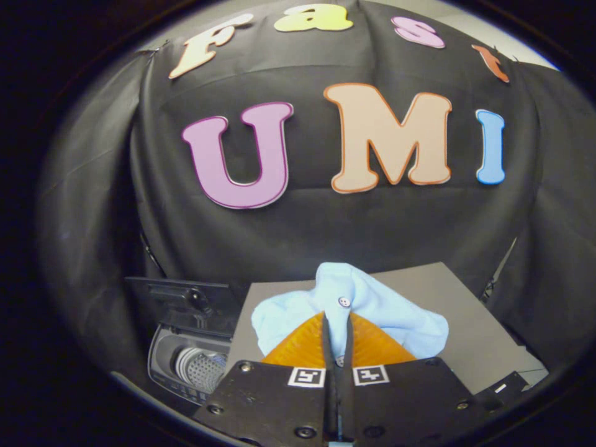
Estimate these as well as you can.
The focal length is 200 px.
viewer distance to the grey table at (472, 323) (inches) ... 6.4
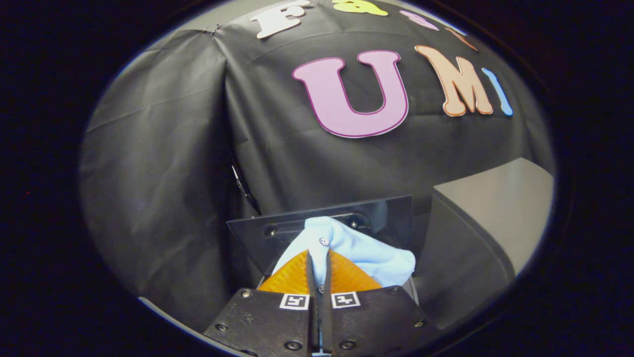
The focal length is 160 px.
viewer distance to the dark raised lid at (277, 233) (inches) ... 10.8
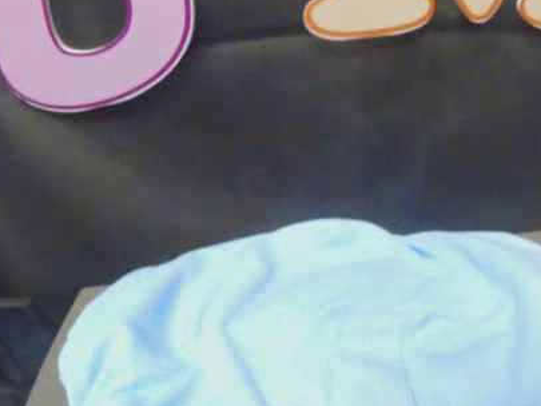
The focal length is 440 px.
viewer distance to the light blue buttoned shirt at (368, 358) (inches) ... 5.8
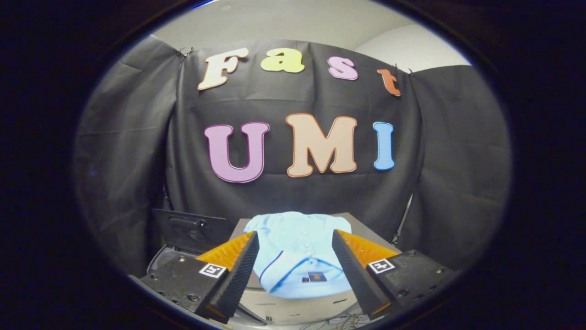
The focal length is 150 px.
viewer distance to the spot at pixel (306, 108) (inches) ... 24.0
